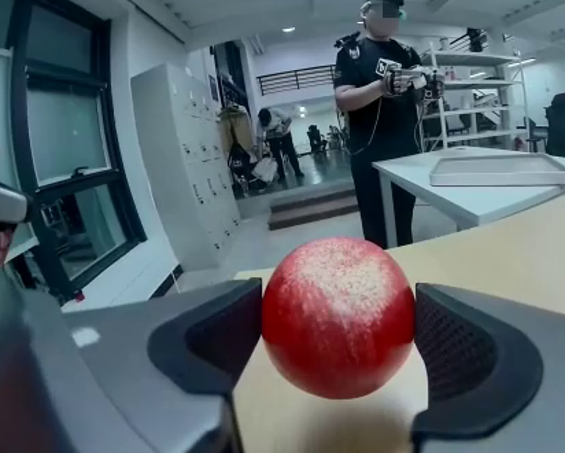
Q: I need to know: is point column 391, row 139 over 200 centimeters from the camera? Write 1 for yes and 0 for no.
A: 0
Q: Please report the distance between the lens and point column 188, row 250. Report lengths in centimeters. Number only.
A: 198.1
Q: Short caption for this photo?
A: Robot gripper holding fruit indoors
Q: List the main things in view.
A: Red apple, gripper, tables, tray, lockers, window, shelves, people
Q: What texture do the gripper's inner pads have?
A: The visible inner pad has a fine, dark, bumpy grid texture.
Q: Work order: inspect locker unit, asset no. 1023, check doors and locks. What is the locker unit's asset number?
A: The locker unit's asset number is 1023.
Q: Could you estimate how far point column 375, row 107 is from the camera in centimeters? Number only.
A: 81.5
Q: In terms of depth, which comes first from the camera: the red apple at column 340, row 316 or point column 188, row 129?
A: red apple at column 340, row 316
